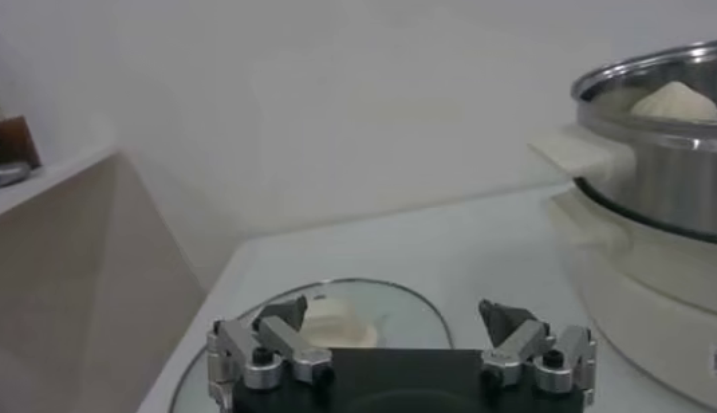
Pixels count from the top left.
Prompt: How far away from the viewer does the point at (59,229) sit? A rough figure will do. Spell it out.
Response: Eight hundred thirty-seven millimetres

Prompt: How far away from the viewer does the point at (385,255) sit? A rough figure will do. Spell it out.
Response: Six hundred twenty-seven millimetres

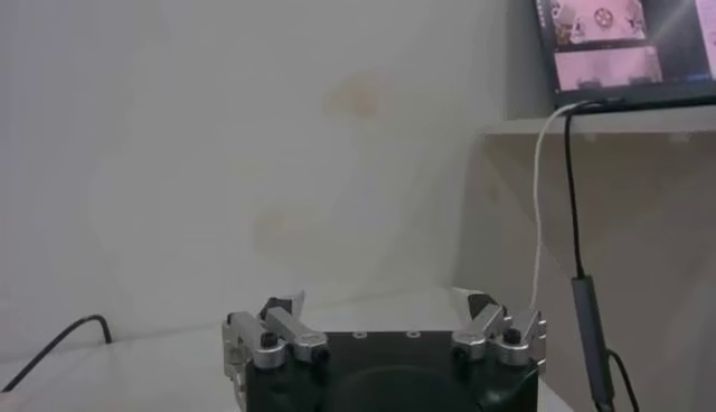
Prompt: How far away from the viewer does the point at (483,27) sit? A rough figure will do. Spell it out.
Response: Five hundred eighty millimetres

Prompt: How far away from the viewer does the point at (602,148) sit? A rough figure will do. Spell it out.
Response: Six hundred thirty-six millimetres

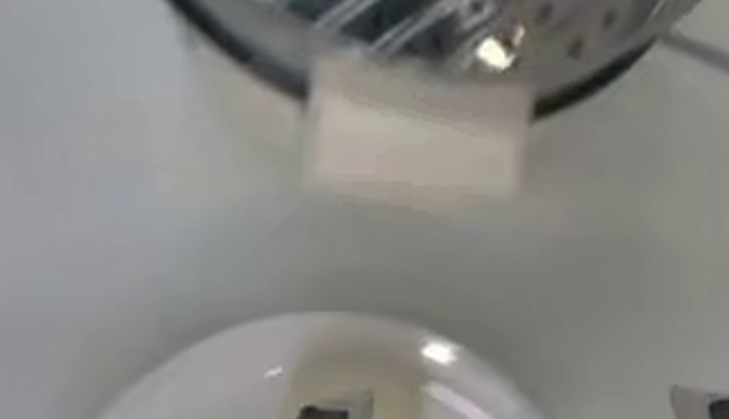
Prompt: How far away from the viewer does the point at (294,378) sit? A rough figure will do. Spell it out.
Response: Four hundred forty-six millimetres

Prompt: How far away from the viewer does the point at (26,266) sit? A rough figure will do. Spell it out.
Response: Four hundred sixty-four millimetres

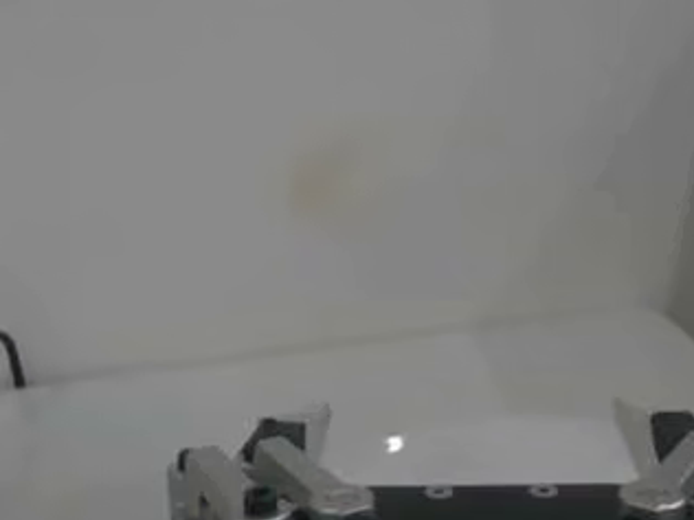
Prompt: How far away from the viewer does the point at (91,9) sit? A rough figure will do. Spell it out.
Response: Five hundred forty-three millimetres

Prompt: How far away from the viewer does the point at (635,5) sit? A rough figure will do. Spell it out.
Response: Five hundred forty-seven millimetres

